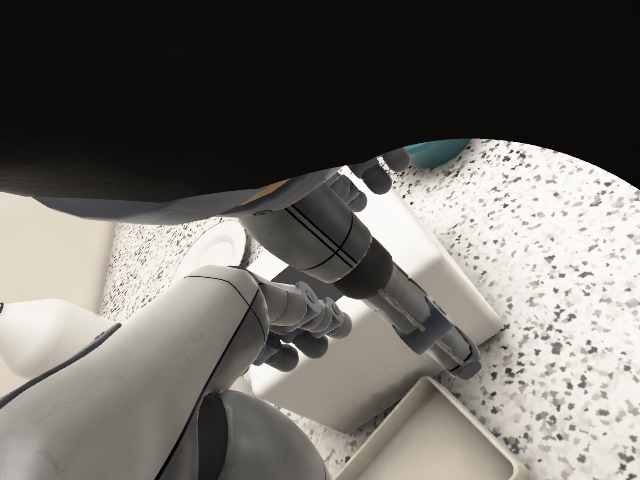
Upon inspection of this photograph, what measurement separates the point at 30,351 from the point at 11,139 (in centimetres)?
56.1

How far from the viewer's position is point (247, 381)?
0.540 meters

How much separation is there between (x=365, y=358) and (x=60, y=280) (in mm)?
795

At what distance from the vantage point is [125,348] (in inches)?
3.63

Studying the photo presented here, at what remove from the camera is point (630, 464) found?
280 millimetres

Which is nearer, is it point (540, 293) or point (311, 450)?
point (311, 450)

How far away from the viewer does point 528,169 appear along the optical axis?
446 millimetres

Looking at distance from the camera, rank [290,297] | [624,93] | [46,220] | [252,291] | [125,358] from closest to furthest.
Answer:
[624,93], [125,358], [252,291], [290,297], [46,220]

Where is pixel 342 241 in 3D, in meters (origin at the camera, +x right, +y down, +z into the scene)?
(0.007, 0.000, 0.138)

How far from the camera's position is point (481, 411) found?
353mm

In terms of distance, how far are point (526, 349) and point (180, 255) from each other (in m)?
0.646

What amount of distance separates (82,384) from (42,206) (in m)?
1.089

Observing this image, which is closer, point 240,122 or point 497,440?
point 240,122

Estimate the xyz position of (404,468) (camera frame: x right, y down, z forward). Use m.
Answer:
(0.070, 0.189, 0.364)

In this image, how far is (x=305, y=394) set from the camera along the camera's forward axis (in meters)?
0.351

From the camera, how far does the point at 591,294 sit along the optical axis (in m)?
0.348

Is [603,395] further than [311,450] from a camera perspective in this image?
Yes

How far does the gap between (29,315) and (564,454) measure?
1.736 ft

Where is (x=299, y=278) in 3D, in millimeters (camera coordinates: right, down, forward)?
(-17, 33, 373)

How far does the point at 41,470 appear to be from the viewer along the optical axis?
6.3 cm

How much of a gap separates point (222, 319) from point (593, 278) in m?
0.342

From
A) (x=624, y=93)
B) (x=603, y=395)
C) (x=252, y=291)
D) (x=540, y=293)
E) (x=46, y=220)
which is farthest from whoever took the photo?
(x=46, y=220)

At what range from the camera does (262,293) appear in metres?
0.140
